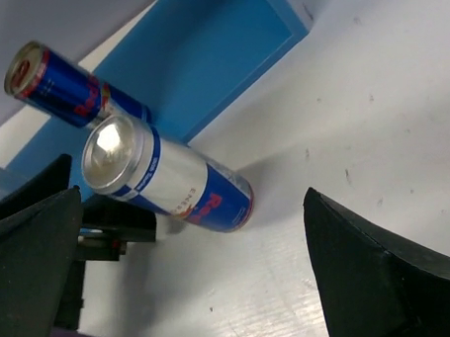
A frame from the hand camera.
Measure the width of the gripped can at (138, 168) from the image.

45 mm

Tell me the distance from the camera to the gripped can at (138, 168).

220 mm

